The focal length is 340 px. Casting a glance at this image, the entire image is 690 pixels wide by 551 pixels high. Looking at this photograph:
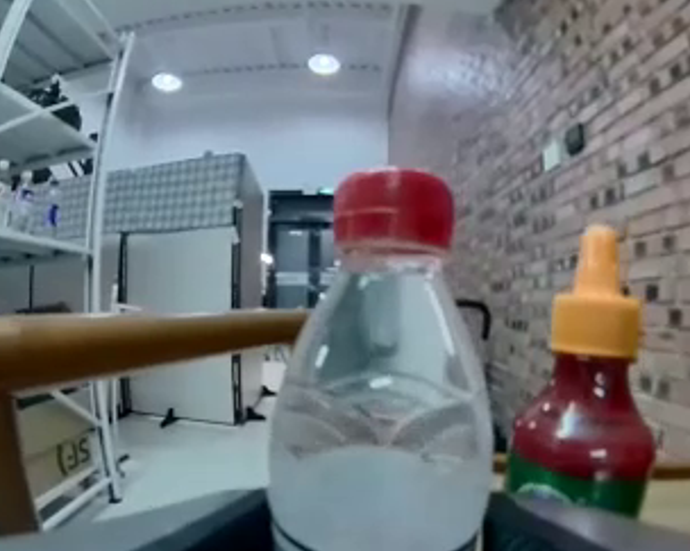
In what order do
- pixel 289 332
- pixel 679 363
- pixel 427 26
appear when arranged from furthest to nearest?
1. pixel 427 26
2. pixel 679 363
3. pixel 289 332

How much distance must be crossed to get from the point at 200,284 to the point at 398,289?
2.252 meters

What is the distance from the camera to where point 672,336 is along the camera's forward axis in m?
0.589

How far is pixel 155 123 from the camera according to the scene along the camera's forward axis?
609.3cm

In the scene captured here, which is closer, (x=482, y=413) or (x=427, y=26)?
(x=482, y=413)

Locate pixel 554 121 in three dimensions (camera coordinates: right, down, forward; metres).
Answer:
(0.778, -0.612, 1.132)

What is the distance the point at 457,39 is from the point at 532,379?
2.426 metres

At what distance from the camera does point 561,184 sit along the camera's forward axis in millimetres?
1105

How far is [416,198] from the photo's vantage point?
0.265ft

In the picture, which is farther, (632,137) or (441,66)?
(441,66)

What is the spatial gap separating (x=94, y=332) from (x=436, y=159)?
3102 millimetres

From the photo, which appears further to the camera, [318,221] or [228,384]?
[318,221]

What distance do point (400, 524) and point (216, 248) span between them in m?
2.248

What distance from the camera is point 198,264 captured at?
214.4 cm

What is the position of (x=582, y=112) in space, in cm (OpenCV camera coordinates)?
(77.8, -57.9, 96.5)

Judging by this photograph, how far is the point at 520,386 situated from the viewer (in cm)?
131.3

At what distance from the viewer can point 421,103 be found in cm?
350.6

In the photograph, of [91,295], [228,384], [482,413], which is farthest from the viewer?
[228,384]

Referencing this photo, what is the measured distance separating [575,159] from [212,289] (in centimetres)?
201.3

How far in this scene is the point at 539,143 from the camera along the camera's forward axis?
1.260m

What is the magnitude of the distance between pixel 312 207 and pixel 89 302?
5.234 metres

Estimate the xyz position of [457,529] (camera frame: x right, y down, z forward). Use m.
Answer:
(0.024, 0.056, 0.060)

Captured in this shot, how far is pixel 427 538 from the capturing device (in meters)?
0.058
